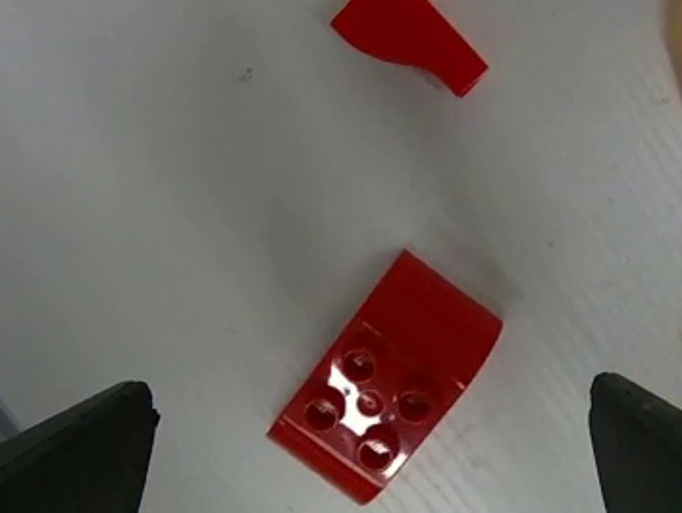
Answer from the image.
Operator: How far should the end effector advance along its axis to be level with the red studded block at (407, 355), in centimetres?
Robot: 2.6 cm.
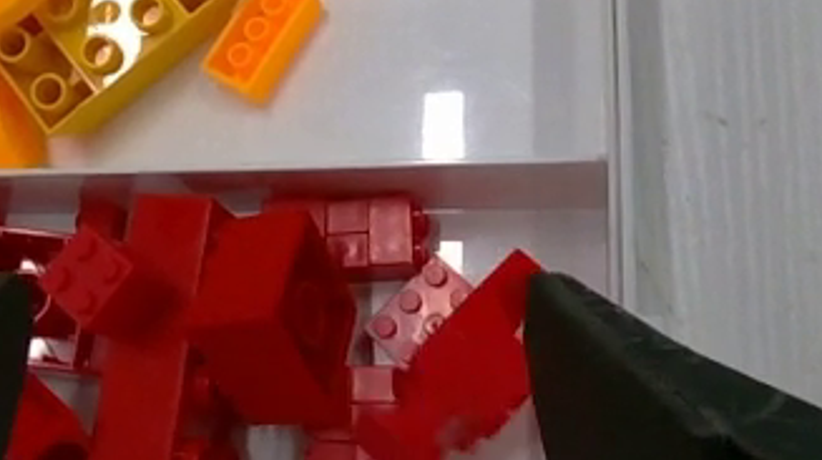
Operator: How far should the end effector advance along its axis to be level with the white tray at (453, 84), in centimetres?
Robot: 9.1 cm.
